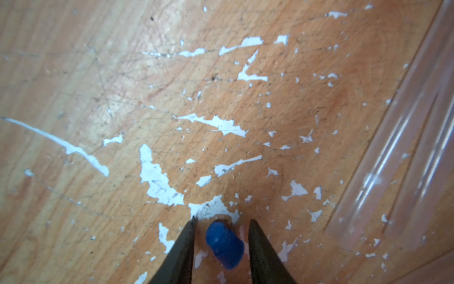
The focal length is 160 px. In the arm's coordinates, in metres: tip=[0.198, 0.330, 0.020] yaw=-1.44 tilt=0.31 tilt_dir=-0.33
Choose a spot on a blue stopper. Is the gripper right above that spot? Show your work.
Blue stopper: pixel (224, 243)
Where the gripper would land: (223, 229)
Gap right in the picture ≈ -0.001 m
Gap up in the picture ≈ -0.002 m
Picture right, in the arm's axes = (cos(yaw), sin(yaw)) = (cos(-1.44), sin(-1.44)) = (0.130, -0.991)
Picture up, in the arm's axes = (-sin(yaw), cos(yaw)) = (0.991, 0.130)
Move = gap right × picture right + gap up × picture up = -0.001 × (0.130, -0.991) + (-0.002) × (0.991, 0.130) = (-0.002, 0.001) m
Goal = tip + move = (0.198, 0.330) + (-0.002, 0.001) = (0.196, 0.331) m
Length of the move = √((-0.002)² + 0.001²) = 0.002 m
Lined up (within 0.02 m)? 0.002 < 0.02, so yes
